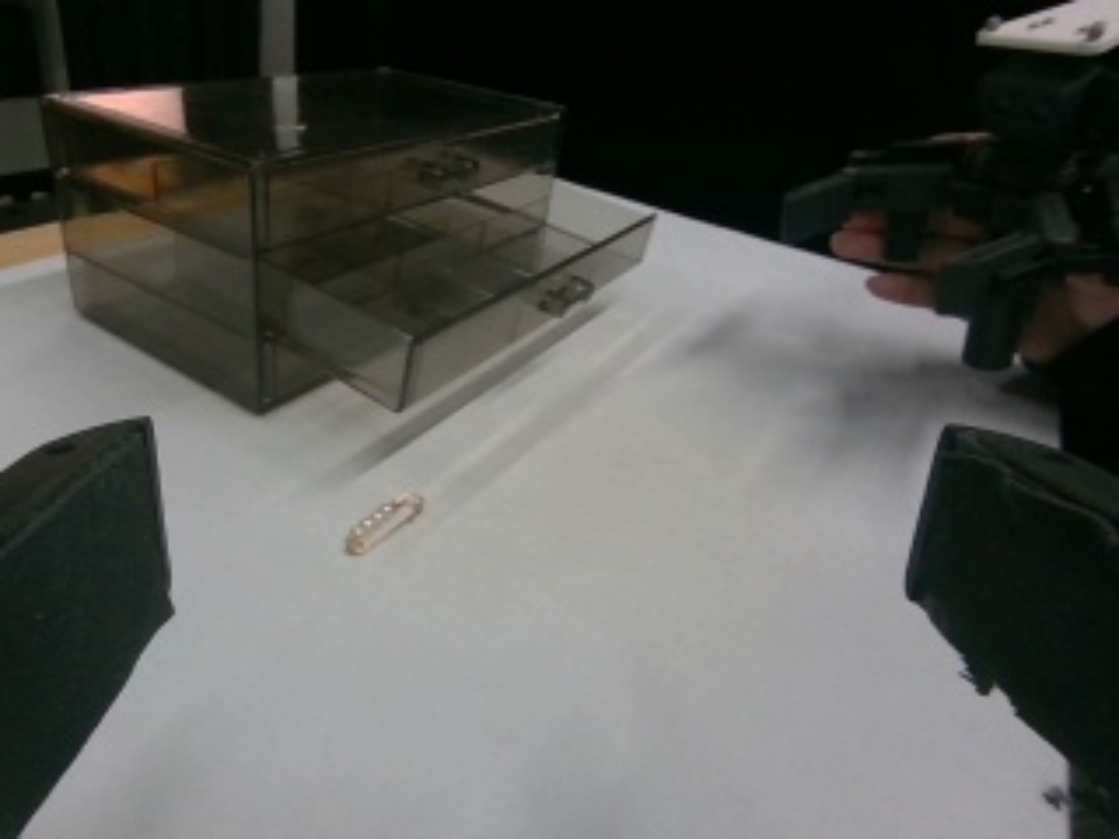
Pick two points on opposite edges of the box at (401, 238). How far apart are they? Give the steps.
Actual size ≈ 30.2 cm
Edge pixels: (67, 260), (646, 222)
Apparent size = sqrt((646 - 67)^2 + (260 - 222)^2) = 580 px
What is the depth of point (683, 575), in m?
0.270
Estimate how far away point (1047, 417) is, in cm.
41.1
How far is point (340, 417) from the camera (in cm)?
32.9
